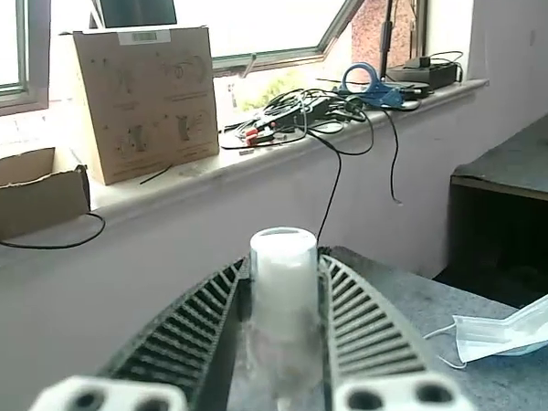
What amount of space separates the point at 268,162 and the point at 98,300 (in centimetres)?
30.9

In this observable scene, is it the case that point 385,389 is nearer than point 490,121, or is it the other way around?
point 385,389

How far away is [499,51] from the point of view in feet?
4.033

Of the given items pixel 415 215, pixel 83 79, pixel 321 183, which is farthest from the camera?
pixel 415 215

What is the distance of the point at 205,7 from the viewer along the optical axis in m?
1.076

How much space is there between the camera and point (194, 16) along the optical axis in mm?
1068

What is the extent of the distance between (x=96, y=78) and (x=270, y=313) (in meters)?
0.458

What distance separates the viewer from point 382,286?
0.726 m

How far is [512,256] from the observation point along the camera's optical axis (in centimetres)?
140.5

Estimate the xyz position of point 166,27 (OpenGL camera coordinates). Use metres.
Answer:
(-0.138, 0.228, -0.530)

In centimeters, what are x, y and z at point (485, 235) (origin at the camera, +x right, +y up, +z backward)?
(73.2, -10.3, -143.8)

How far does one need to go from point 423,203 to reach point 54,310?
911mm

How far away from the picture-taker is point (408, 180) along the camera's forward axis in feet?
3.323

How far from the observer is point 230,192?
625 millimetres

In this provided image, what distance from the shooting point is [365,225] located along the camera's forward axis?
0.923 m

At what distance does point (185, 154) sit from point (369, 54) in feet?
3.266

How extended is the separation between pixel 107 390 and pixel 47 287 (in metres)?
0.462

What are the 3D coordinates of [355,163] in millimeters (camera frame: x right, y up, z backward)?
(165, 84, -834)

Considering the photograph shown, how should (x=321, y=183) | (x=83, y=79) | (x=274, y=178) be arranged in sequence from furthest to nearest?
(x=321, y=183) > (x=274, y=178) > (x=83, y=79)

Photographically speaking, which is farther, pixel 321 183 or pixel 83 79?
pixel 321 183

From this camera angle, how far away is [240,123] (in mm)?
805

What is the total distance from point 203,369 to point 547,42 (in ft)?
6.169

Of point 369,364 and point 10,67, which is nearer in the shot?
point 369,364
